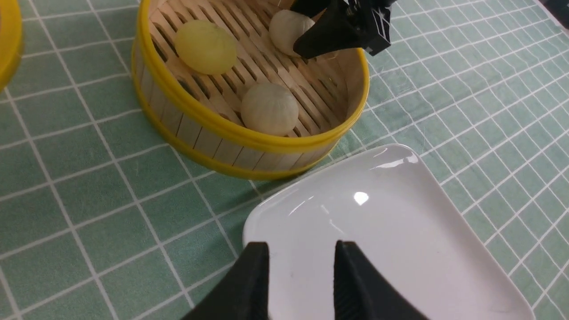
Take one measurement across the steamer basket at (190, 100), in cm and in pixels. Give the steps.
Physical size ≈ 22.0 cm
Opposite edges: (136, 89), (368, 89)
Size in the image = 368 − 136 = 232 px
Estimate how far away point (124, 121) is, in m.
0.355
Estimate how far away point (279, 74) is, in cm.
42.2
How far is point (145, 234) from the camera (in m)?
0.316
